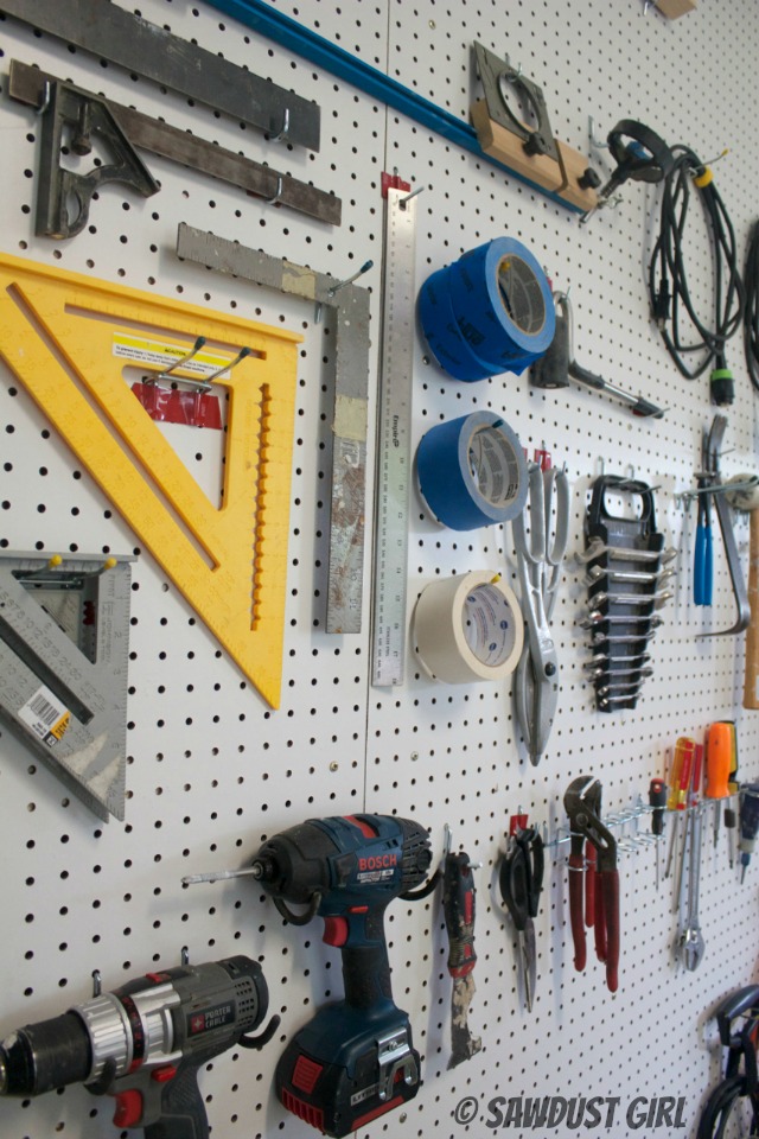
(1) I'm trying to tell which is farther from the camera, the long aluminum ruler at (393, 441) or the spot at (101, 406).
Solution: the long aluminum ruler at (393, 441)
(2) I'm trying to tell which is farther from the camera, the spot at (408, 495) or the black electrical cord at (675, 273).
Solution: the black electrical cord at (675, 273)
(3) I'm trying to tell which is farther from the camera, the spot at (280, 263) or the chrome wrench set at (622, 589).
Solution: the chrome wrench set at (622, 589)
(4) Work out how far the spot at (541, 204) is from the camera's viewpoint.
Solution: 106.1 centimeters
